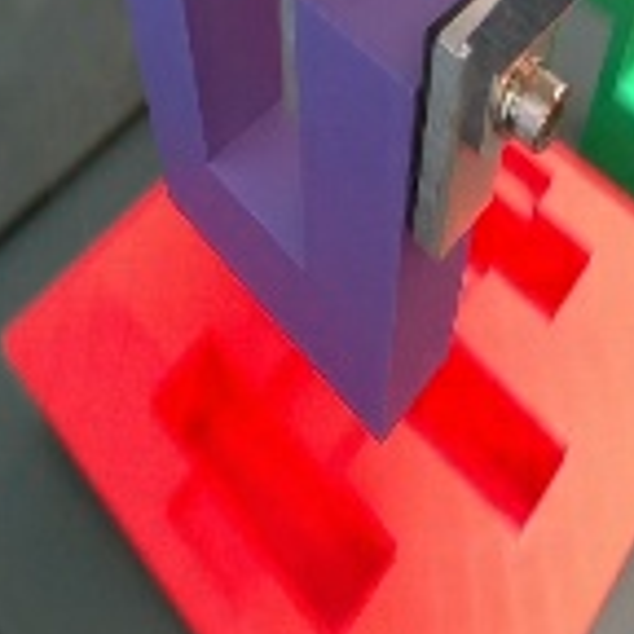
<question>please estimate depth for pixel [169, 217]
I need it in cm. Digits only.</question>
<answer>32</answer>
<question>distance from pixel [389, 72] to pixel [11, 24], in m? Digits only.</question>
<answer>0.32</answer>
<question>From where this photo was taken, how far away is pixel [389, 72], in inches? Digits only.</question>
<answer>5</answer>
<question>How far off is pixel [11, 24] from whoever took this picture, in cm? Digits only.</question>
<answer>37</answer>
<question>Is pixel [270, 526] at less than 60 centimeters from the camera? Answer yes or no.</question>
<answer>yes</answer>
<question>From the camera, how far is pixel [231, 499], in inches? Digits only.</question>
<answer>11</answer>
